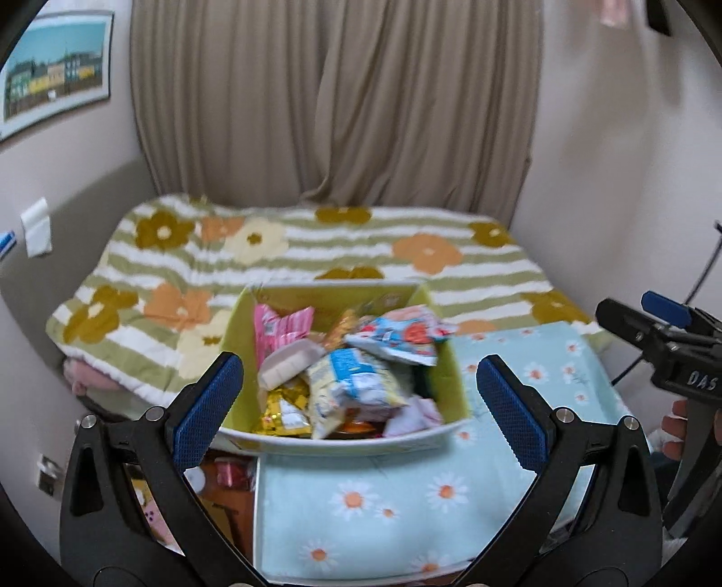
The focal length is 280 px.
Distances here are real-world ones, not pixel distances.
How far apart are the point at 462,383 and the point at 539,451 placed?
0.943 ft

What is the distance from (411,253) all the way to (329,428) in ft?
3.037

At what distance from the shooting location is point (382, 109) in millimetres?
1189

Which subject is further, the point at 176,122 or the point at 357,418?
the point at 176,122

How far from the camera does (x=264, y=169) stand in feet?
4.357

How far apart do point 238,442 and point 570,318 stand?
101.4 cm

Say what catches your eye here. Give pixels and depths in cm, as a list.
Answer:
- green-striped flowered quilt (316,253): 112.3 cm
- yellow-green open box (445,361): 37.2 cm
- light-blue daisy-print table cover (384,497): 30.8 cm

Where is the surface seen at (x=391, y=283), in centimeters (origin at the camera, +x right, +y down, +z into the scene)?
(4.9, 0.4, 46.4)

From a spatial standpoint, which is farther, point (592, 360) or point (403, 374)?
point (592, 360)

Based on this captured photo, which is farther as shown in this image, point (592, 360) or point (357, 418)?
point (592, 360)

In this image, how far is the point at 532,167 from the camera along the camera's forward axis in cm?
124.5

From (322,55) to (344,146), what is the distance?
0.513m

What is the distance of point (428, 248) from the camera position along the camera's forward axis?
1.178 metres

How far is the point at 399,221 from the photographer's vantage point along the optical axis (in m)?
1.320

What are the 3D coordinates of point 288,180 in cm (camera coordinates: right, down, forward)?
(-38.7, -52.8, 135.6)

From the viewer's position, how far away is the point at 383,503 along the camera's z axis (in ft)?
0.985

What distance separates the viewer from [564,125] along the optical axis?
2.954 ft

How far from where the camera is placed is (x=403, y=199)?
1.497 metres
